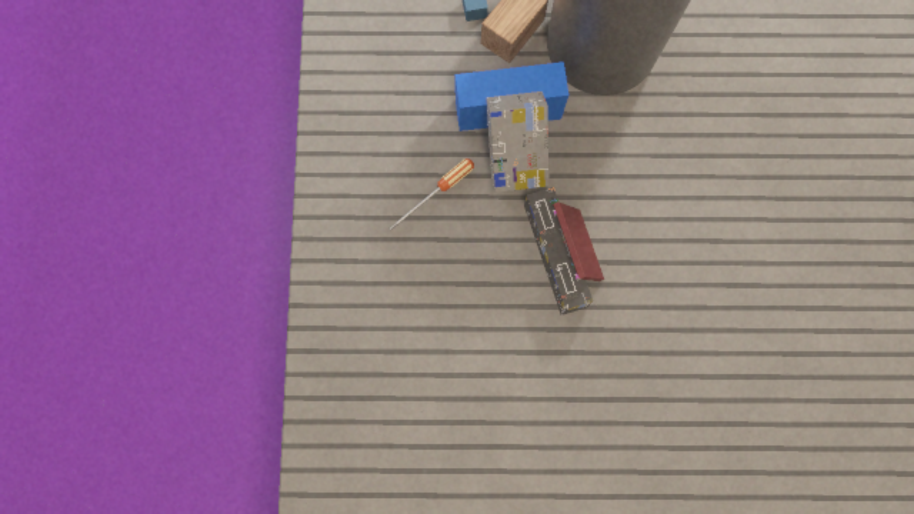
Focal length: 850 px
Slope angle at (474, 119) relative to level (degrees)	90
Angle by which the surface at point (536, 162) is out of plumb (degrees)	40
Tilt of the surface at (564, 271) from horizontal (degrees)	0
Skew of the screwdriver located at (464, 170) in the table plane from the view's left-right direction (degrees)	41
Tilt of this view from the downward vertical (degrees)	13
